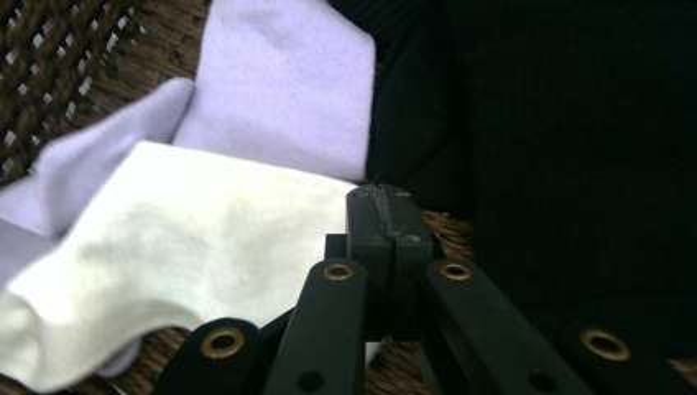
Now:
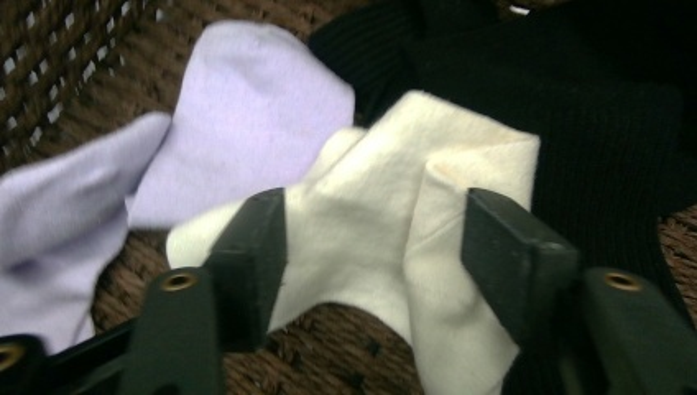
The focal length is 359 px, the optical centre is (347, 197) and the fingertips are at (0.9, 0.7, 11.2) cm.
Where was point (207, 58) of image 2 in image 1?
[224, 17]
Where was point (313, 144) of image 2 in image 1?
[334, 97]
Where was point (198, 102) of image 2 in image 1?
[218, 64]
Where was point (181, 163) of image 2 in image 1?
[207, 127]
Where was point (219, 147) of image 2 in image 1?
[242, 108]
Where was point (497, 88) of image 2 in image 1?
[529, 17]
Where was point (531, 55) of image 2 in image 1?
out of view
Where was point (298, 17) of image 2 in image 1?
out of view
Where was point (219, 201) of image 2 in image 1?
[245, 165]
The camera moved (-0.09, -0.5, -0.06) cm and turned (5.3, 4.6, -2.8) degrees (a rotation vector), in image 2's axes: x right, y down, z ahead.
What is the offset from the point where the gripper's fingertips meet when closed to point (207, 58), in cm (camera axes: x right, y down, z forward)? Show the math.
Same point in image 1: (224, 17)
Lens distortion: small
Without the rotation = (224, 17) rotated by (-5.3, -4.6, 2.8) degrees = (205, 46)
Parallax in y = 46 − 58 = -12 px
Pixels from centre = 46 − 197 = -151 px
Depth = (focal length × move down − pixels from centre × move ahead) ÷ parallax = (359 × (-0.5) − (-151) × (-0.06)) ÷ (-12) = (-179.5 − 9.06) ÷ (-12) = -188.56 ÷ (-12) = 15.7 cm
Right of the camera = (x − centre x) × depth ÷ focal length = (207 − 347) × 15.7 ÷ 359 = -6.1 cm
Down from the camera = (y − centre y) × depth ÷ focal length = (58 − 197) × 15.7 ÷ 359 = -6.1 cm
From the fingertips = (right, down, depth) − fingertips = (-6.1, -6.1, 15.7) − (0.9, 0.7, 11.2) = (-7.0, -6.8, 4.5) cm
Between the fingers? no
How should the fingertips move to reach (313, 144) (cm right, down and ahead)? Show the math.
Same point in image 1: (334, 97)
Lens distortion: small, but the shift is too small to rely on once the turn is undone
Estimated depth ≈ 14.2 cm
Right of the camera = (x − centre x) × depth ÷ focal length = (313 − 347) × 14.2 ÷ 359 = -1.3 cm
Down from the camera = (y − centre y) × depth ÷ focal length = (144 − 197) × 14.2 ÷ 359 = -2.1 cm
From the fingertips = (right, down, depth) − fingertips = (-1.3, -2.1, 14.2) − (0.9, 0.7, 11.2) = (-2.2, -2.8, 3.0) cm
Between the fingers? no
